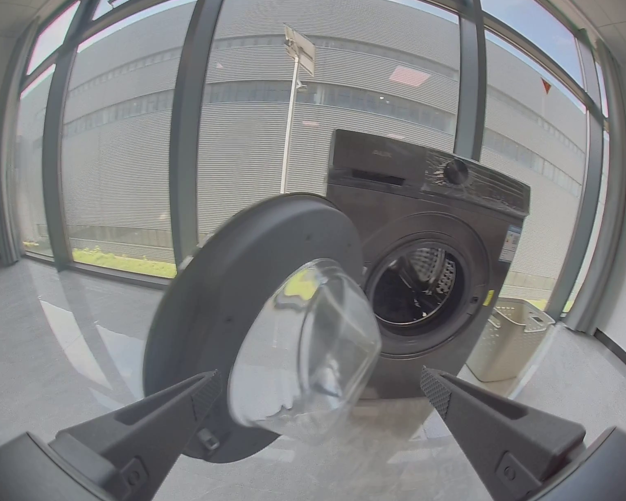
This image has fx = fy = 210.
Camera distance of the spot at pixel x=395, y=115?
37.3 inches.
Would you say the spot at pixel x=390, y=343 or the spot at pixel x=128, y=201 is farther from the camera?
The spot at pixel x=128, y=201.
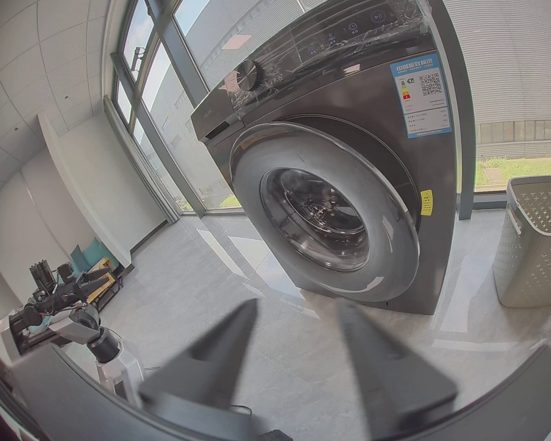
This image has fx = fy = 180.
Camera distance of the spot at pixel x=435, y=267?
12.2 inches.
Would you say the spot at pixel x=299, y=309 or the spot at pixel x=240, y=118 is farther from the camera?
The spot at pixel x=299, y=309.
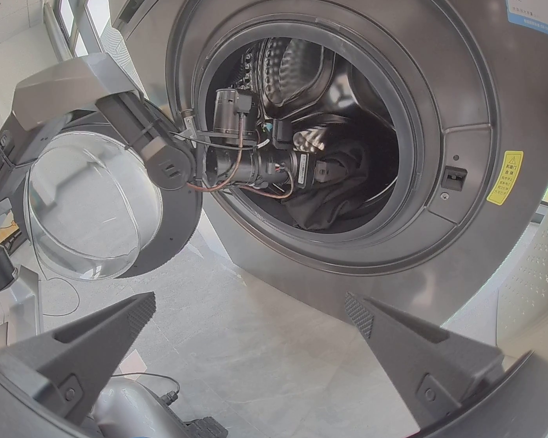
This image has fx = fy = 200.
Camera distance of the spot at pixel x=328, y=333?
19.6 inches.
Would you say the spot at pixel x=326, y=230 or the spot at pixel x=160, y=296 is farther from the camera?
The spot at pixel x=160, y=296.
